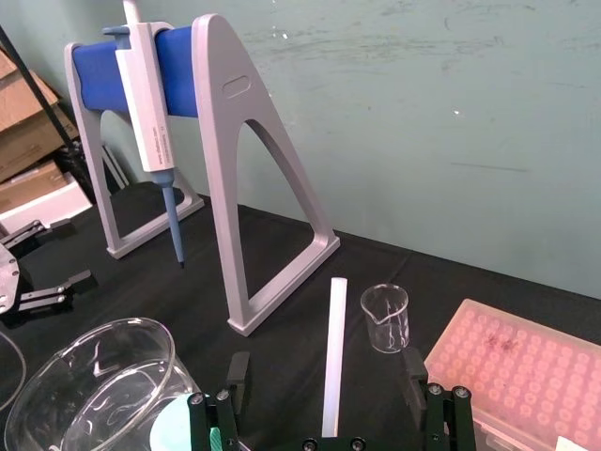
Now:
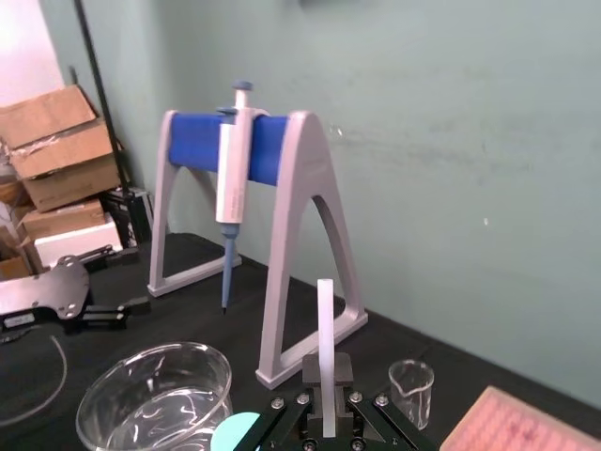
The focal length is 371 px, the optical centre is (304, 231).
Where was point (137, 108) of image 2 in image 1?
[60, 48]
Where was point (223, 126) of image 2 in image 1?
[118, 53]
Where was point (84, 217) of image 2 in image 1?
[42, 182]
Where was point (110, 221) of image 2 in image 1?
[72, 181]
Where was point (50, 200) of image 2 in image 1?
[0, 170]
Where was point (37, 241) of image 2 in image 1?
[1, 217]
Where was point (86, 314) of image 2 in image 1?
[22, 304]
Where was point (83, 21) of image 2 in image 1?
out of view
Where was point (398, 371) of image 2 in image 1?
[370, 298]
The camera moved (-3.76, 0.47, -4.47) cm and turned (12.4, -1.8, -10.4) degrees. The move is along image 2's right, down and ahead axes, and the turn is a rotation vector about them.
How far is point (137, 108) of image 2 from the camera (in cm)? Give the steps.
In image 1: (60, 48)
Lens distortion: small
Corrected for the turn = (60, 48) rotated by (-12.4, 1.8, 10.4) degrees = (122, 107)
Shift in x = 122 − 137 = -15 px
Pixels from centre = 122 − 304 = -182 px
Depth = (focal length × move right − pixels from centre × move ahead) ÷ shift = (371 × (-3.76) − (-182) × (-4.47)) ÷ (-15) = (-1394.96 − 813.54) ÷ (-15) = -2208.5 ÷ (-15) = 147.2 cm
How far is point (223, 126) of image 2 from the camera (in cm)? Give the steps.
In image 1: (118, 53)
Lens distortion: small
Corrected for the turn = (118, 53) rotated by (-12.4, 1.8, 10.4) degrees = (171, 119)
Shift in x = 171 − 223 = -52 px
Pixels from centre = 171 − 304 = -133 px
Depth = (focal length × move right − pixels from centre × move ahead) ÷ shift = (371 × (-3.76) − (-133) × (-4.47)) ÷ (-52) = (-1394.96 − 594.51) ÷ (-52) = -1989.47 ÷ (-52) = 38.3 cm
